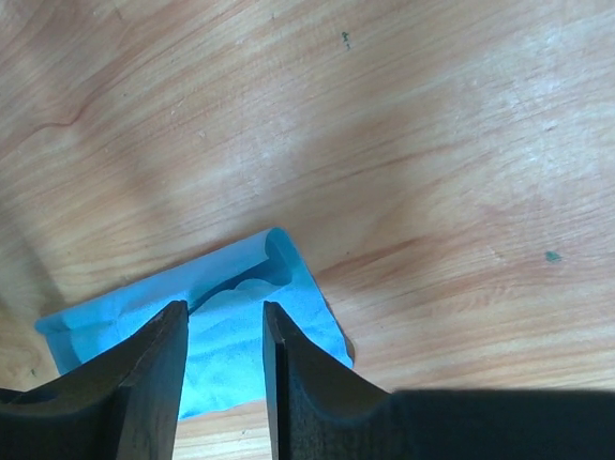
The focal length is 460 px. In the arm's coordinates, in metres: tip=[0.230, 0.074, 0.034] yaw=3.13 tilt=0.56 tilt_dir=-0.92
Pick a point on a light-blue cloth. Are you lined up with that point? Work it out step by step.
Light-blue cloth: pixel (251, 273)
Going straight down, the gripper lands at: (244, 288)
Offset right in the picture ≈ 0.003 m
Offset up in the picture ≈ 0.006 m
Picture right, in the arm's axes = (cos(yaw), sin(yaw)) = (cos(3.13), sin(3.13)) = (-1.000, 0.012)
Picture up, in the arm's axes = (-sin(yaw), cos(yaw)) = (-0.012, -1.000)
Move = offset right × picture right + offset up × picture up = 0.003 × (-1.000, 0.012) + 0.006 × (-0.012, -1.000) = (-0.003, -0.006) m
New position = tip + move = (0.230, 0.074) + (-0.003, -0.006) = (0.227, 0.068) m
Length of the move = √((-0.003)² + (-0.006)²) = 0.007 m
Lined up (within 0.02 m)? 0.007 < 0.02, so yes
